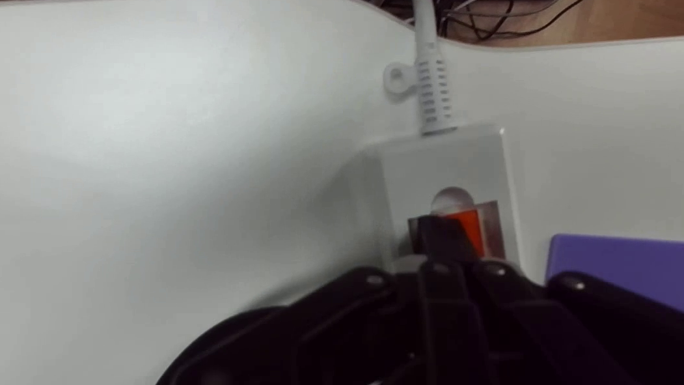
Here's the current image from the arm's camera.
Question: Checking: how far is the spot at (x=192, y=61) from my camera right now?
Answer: 19.4cm or so.

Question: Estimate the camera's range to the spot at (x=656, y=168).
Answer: Depth: 21.2cm.

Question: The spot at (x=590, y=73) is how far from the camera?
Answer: The camera is 20.5cm from the spot at (x=590, y=73).

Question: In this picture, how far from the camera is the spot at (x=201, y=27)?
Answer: I'd estimate 19.3cm.

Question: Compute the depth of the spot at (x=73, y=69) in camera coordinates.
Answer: Around 19.2cm.

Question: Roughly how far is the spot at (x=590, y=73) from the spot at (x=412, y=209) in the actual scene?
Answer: The distance is about 10.5cm.

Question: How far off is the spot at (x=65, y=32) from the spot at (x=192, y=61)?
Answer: Roughly 4.9cm in a straight line.

